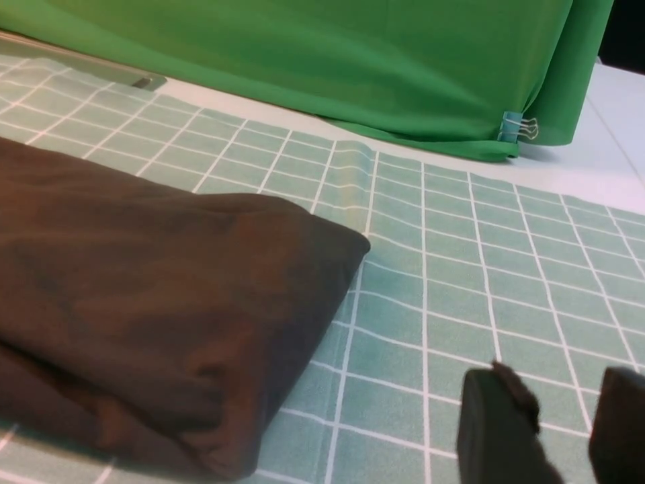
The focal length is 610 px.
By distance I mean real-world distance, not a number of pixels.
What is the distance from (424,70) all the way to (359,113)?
0.08m

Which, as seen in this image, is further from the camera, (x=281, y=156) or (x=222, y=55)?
(x=222, y=55)

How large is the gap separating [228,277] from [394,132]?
0.37 m

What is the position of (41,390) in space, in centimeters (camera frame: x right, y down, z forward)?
(-12.7, 6.7, 27.6)

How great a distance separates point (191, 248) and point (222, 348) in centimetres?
9.6

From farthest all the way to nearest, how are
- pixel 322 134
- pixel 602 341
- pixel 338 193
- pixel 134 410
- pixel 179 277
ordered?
1. pixel 322 134
2. pixel 338 193
3. pixel 602 341
4. pixel 179 277
5. pixel 134 410

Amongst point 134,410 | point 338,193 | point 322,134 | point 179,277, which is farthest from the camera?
point 322,134

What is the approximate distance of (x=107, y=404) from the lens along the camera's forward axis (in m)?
0.28

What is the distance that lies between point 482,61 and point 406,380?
0.40 meters

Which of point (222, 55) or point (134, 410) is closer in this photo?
point (134, 410)

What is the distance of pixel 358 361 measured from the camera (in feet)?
1.20

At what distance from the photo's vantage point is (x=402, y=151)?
0.65 metres

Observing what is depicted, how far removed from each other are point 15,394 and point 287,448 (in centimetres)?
12.8

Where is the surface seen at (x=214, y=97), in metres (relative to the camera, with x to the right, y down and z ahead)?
(-0.118, -0.158, 0.674)

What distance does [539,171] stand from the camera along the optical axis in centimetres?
67.5

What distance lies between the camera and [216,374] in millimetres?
296

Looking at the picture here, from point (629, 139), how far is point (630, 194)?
21.0 cm

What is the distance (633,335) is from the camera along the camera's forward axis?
0.43 meters

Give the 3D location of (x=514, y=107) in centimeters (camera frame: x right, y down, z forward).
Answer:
(20.4, -14.2, 65.0)

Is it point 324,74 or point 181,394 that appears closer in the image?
point 181,394

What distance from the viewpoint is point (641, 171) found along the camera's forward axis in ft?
2.41

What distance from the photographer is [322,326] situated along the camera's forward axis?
363 millimetres

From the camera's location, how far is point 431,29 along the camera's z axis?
0.62 meters
